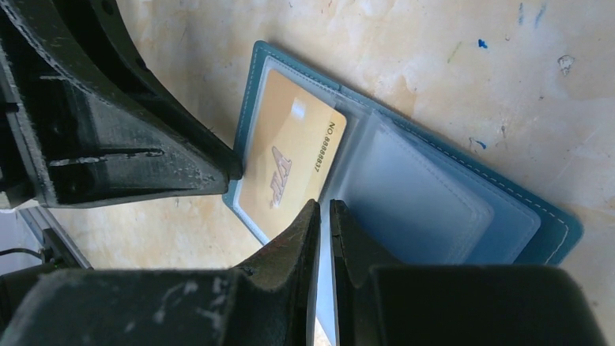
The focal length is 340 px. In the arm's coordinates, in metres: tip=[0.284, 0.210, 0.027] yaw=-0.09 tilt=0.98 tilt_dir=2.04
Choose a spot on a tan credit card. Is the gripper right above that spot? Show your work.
Tan credit card: at (299, 129)
Spot straight below the gripper: (346, 200)
Gap right in the picture ≈ -0.020 m
Gap up in the picture ≈ 0.033 m
Picture right, in the arm's axes = (cos(yaw), sin(yaw)) = (cos(-0.09), sin(-0.09)) = (0.996, -0.090)
Picture up, in the arm's axes = (-sin(yaw), cos(yaw)) = (0.090, 0.996)
Move = gap right * picture right + gap up * picture up = -0.020 * (0.996, -0.090) + 0.033 * (0.090, 0.996) = (-0.017, 0.035) m
Target = tip + move = (0.284, 0.210) + (-0.017, 0.035) = (0.267, 0.245) m
Distance to move = sqrt((-0.017)^2 + 0.035^2) = 0.039 m
Lined up (within 0.02 m)? 0.039 >= 0.02, so no
